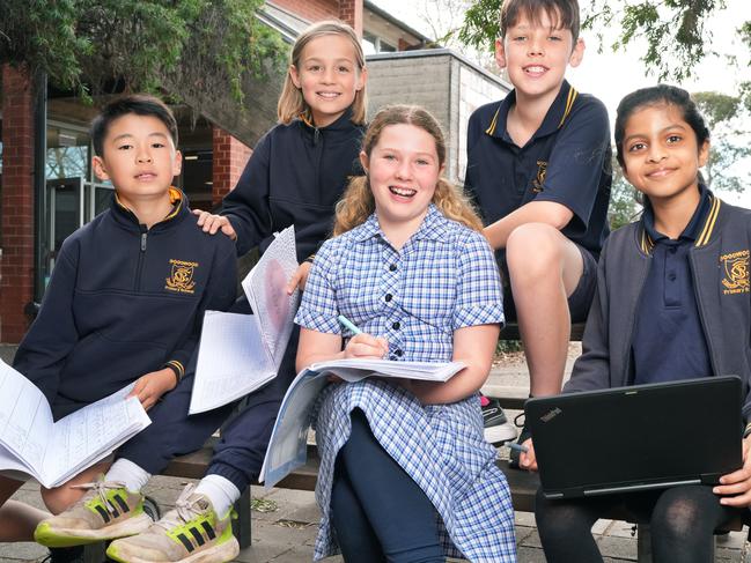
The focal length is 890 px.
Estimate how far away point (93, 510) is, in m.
2.357
